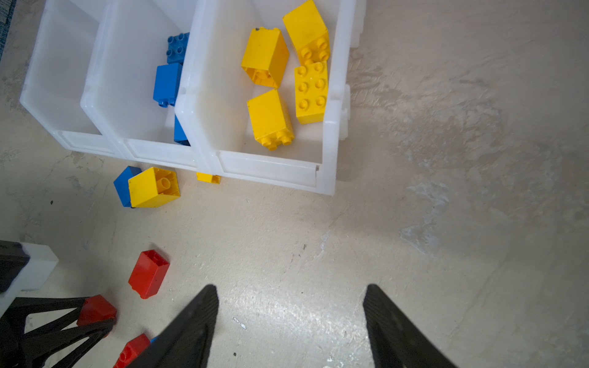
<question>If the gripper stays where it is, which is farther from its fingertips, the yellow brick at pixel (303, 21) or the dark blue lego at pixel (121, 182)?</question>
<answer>dark blue lego</answer>
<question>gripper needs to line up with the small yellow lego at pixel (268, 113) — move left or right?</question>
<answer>left</answer>
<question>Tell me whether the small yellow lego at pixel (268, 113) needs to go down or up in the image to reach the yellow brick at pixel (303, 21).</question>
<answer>up</answer>
